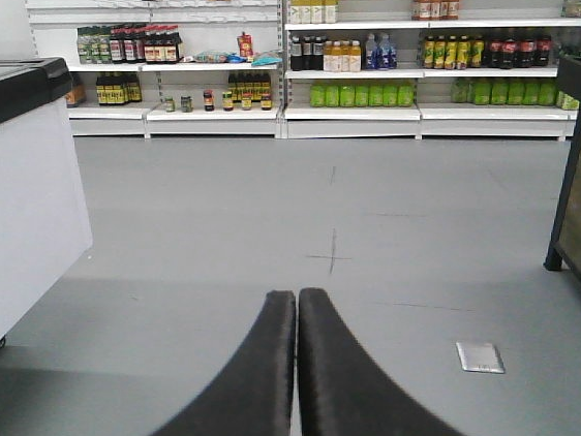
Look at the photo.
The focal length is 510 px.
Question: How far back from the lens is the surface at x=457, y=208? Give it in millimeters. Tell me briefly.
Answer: The depth of the surface at x=457, y=208 is 2358 millimeters.

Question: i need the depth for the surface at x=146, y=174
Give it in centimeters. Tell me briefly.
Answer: The estimated depth of the surface at x=146, y=174 from the camera is 289.6 centimeters.

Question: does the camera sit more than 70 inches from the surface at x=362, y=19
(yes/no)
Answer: yes

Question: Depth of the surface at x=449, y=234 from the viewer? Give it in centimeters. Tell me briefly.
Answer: The surface at x=449, y=234 has a depth from the camera of 214.0 centimeters.

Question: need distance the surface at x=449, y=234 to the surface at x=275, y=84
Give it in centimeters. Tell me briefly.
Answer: As the crow flies, the surface at x=449, y=234 to the surface at x=275, y=84 is 191.2 centimeters.

